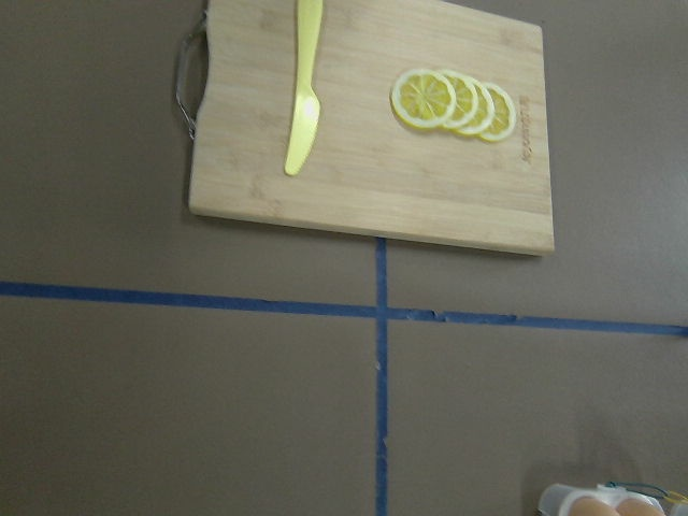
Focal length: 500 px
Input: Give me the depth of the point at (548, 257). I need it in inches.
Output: Its depth is about 19.3 inches.
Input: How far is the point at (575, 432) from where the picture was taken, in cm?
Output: About 46.1 centimetres.
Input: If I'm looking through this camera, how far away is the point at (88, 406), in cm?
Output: Its depth is about 36.7 centimetres.
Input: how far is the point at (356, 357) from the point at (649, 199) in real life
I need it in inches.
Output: Straight line: 14.6 inches.
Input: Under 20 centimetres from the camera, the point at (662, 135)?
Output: no
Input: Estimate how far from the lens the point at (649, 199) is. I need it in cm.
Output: I'd estimate 53.8 centimetres.
